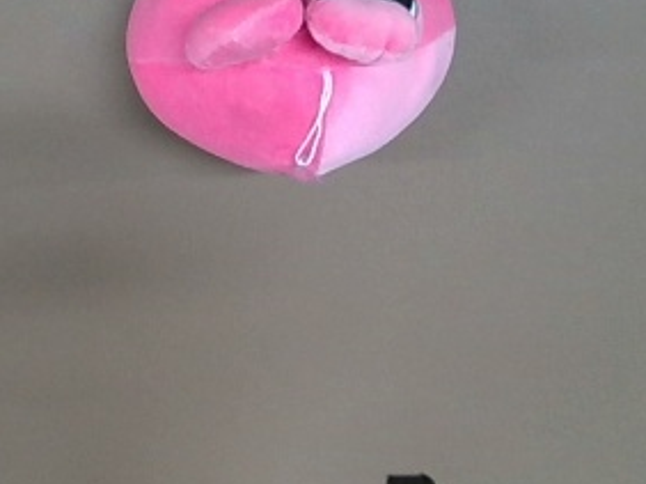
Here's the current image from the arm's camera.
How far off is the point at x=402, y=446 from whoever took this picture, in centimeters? about 69.3 cm
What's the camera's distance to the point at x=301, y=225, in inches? about 25.0 in
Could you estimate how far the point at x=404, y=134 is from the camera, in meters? about 0.624 m
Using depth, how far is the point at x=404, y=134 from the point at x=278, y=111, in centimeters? about 16.8 cm
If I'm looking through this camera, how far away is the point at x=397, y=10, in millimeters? about 432 mm
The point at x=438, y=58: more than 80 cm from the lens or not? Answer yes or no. no
